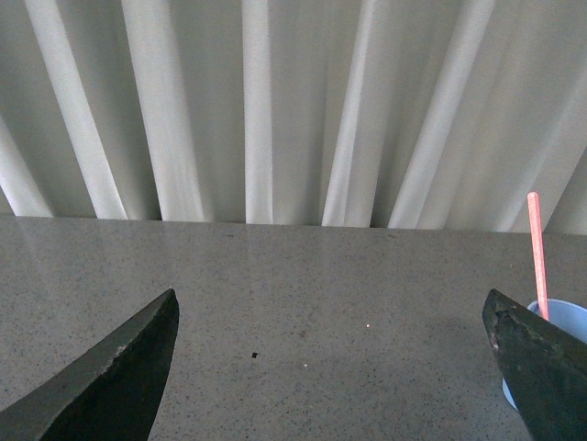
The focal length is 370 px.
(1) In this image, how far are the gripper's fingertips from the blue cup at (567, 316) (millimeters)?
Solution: Roughly 357 mm
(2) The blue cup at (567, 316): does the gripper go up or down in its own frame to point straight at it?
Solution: Down
